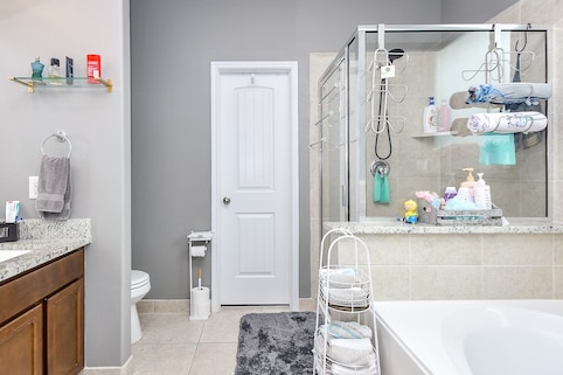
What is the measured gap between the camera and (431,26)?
1881 millimetres

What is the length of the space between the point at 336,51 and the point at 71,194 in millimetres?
2365

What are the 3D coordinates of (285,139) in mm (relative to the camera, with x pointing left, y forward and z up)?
(-30, 3018, 444)

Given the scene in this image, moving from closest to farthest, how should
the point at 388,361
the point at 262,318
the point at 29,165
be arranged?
the point at 388,361 → the point at 29,165 → the point at 262,318

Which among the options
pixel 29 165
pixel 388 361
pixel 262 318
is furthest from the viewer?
pixel 262 318

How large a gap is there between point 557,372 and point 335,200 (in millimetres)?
1373

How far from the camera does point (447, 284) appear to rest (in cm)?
177

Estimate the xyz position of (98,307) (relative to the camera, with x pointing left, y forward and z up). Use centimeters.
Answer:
(105, 188, -68)

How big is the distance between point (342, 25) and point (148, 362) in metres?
3.02

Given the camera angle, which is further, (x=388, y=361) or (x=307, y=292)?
(x=307, y=292)

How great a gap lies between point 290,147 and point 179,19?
4.96 ft

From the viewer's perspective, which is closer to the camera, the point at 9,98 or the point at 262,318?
the point at 9,98

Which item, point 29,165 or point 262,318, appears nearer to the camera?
point 29,165

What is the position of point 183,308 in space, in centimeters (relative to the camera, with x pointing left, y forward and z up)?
(87, 295, -106)

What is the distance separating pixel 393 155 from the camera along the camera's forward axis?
83.3 inches

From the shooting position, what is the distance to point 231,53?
113 inches

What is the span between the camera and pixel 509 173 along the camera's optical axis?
6.62 ft

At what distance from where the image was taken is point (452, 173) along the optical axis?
216cm

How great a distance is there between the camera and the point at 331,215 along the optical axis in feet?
8.48

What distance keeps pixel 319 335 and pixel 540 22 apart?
6.97 feet

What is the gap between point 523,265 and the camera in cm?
180

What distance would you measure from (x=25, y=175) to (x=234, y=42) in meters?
1.93

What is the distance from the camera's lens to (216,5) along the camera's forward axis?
9.27 ft
